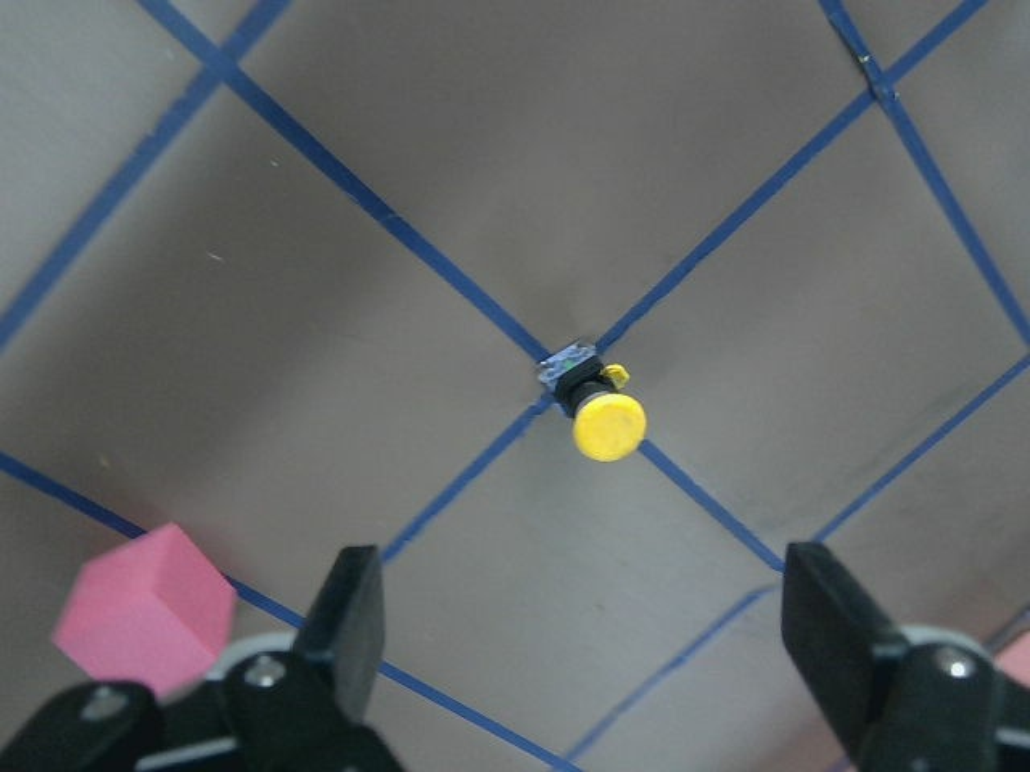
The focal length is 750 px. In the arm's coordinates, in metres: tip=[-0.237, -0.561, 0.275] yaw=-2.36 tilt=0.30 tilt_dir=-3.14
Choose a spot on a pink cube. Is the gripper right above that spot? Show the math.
Pink cube: at (148, 611)
Where the gripper would land: (450, 258)
Gap right in the image ≈ -0.171 m
Gap up in the image ≈ -0.160 m
Image right, in the arm's axes = (cos(yaw), sin(yaw)) = (cos(-2.36), sin(-2.36)) = (-0.710, -0.704)
Image up, in the arm's axes = (-sin(yaw), cos(yaw)) = (0.704, -0.710)
Move = gap right · image right + gap up · image up = -0.171 · (-0.710, -0.704) + (-0.160) · (0.704, -0.710) = (0.009, 0.234) m
New position = tip + move = (-0.237, -0.561) + (0.009, 0.234) = (-0.228, -0.327) m
Distance to move = √(0.009² + 0.234²) = 0.234 m
Lined up (within 0.02 m)? 0.234 ≥ 0.02, so no
